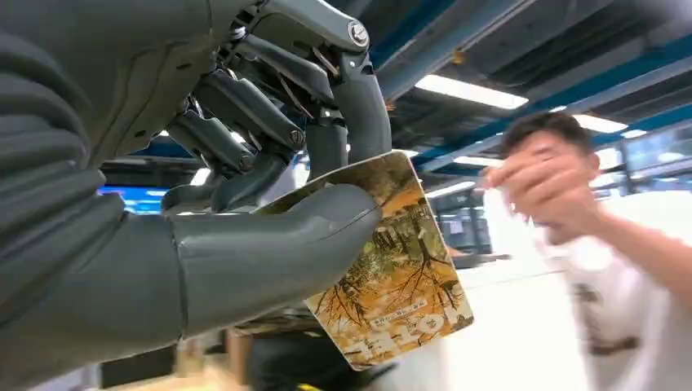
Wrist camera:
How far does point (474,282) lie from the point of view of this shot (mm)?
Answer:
Measured from the camera, point (474,282) is 330 mm away.
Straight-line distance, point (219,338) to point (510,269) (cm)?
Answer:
Point (219,338) and point (510,269) sit about 89.3 cm from each other.
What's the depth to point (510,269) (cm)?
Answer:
Point (510,269) lies at roughly 35.6 cm from the camera.
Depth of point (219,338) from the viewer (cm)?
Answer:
Along the camera's viewing axis, point (219,338) is 99.0 cm out.
